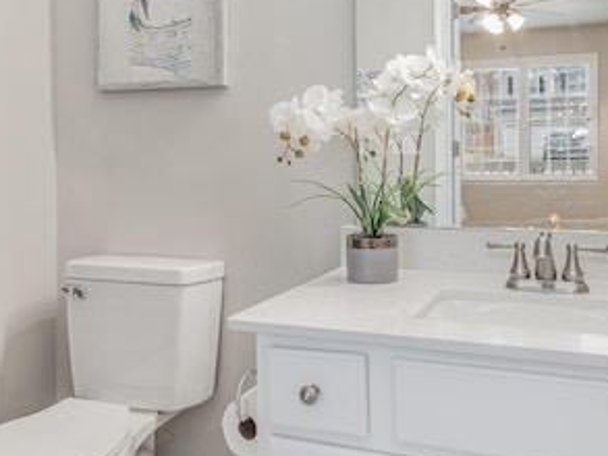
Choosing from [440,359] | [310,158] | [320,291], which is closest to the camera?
[440,359]

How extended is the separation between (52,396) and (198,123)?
98 centimetres

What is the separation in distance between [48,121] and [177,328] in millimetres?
806

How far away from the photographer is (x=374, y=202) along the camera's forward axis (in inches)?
67.2

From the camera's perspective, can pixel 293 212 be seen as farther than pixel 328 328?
Yes

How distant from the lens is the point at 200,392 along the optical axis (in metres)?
1.95

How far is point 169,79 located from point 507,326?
3.80 feet

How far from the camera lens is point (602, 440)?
1092 millimetres

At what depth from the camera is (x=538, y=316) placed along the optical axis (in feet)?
4.74

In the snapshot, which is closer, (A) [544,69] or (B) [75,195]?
(A) [544,69]

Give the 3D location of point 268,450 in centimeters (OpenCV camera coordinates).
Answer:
(-6, 40, 135)

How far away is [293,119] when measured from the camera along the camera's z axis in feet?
5.12

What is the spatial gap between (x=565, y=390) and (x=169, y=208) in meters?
1.27

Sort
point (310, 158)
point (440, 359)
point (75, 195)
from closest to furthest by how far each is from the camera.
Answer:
point (440, 359) → point (310, 158) → point (75, 195)

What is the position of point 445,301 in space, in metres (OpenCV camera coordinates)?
(0.30, 0.15, 1.53)

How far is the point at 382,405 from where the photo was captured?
4.10ft

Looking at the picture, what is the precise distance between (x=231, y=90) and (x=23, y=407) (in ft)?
3.68

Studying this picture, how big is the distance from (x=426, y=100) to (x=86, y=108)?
3.62ft

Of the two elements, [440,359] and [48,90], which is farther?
[48,90]

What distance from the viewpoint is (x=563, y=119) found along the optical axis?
1.59 m

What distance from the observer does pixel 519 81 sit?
1.63 m

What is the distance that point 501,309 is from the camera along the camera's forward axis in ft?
4.87

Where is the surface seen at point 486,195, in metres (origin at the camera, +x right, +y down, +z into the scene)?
(0.44, -0.08, 1.69)
